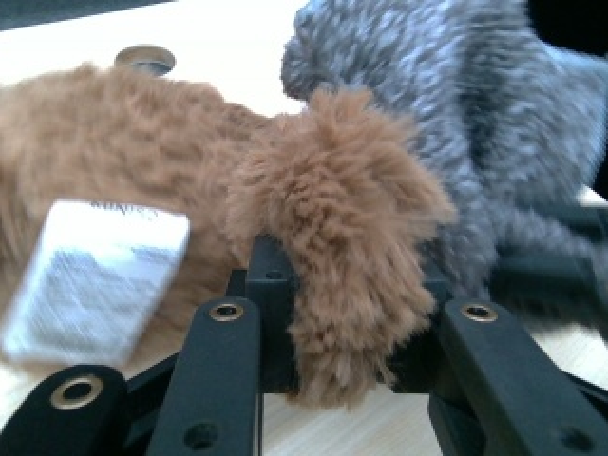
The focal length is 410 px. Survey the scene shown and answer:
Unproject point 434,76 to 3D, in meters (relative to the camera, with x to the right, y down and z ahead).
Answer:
(0.039, -0.046, 0.126)

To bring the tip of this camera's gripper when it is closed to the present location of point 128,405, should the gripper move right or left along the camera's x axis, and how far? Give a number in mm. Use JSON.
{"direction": "left", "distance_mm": 33}

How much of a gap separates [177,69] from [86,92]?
25.5 cm

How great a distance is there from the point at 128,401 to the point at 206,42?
0.378 meters

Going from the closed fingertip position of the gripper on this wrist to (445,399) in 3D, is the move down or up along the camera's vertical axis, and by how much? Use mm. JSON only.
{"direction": "down", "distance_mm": 24}

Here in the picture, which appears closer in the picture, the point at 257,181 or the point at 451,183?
the point at 257,181

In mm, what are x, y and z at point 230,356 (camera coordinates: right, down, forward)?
(-11, 19, 61)

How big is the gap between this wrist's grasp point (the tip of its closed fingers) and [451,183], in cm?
4.2

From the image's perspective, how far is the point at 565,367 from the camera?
24.4cm

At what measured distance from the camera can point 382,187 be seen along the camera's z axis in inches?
3.45

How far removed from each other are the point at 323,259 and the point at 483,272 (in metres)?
0.069

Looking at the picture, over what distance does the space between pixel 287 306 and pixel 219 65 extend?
1.086 feet

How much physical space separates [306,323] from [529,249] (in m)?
0.089

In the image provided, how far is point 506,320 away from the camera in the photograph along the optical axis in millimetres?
72

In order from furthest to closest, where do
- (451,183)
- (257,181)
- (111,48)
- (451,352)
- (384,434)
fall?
(111,48) > (384,434) > (451,183) > (257,181) > (451,352)

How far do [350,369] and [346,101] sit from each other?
0.060 m

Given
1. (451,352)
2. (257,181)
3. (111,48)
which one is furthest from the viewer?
(111,48)

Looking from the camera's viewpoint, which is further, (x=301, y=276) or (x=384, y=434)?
(x=384, y=434)

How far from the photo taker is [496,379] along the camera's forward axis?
0.058 m

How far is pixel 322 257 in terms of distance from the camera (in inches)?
3.21

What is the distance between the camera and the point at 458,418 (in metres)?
0.072

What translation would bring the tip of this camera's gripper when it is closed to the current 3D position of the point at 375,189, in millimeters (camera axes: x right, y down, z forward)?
(8, -16, -27)

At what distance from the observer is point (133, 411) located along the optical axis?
0.208ft

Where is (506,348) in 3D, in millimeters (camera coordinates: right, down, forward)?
(31, 19, 64)

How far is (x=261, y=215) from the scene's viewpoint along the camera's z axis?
9.4 cm

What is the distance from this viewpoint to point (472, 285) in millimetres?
128
